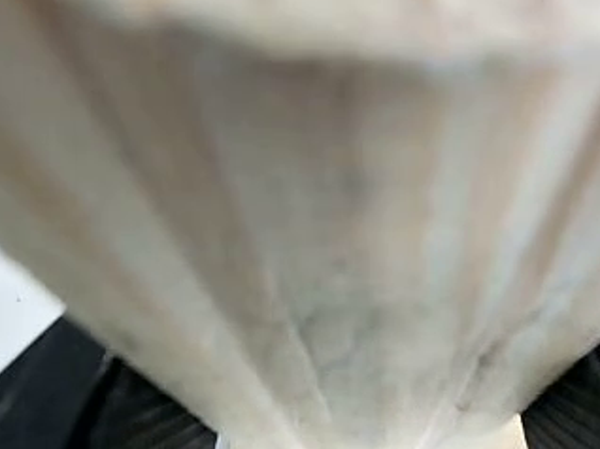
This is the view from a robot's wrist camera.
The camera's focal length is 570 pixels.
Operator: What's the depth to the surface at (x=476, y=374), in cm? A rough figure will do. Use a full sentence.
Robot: The surface at (x=476, y=374) sits 6 cm from the camera.
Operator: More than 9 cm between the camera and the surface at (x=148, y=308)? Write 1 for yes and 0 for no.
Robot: 0
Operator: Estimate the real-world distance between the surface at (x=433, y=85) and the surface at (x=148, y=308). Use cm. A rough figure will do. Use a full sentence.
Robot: The surface at (x=433, y=85) and the surface at (x=148, y=308) sit about 3 cm from each other.
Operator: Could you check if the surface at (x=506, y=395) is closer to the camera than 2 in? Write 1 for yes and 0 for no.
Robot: 0
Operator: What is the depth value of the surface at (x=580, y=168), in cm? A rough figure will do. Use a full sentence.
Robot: Relative to the camera, the surface at (x=580, y=168) sits at a depth of 4 cm.
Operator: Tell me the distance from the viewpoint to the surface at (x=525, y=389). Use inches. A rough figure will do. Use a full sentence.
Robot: The surface at (x=525, y=389) appears at a camera distance of 3 in.
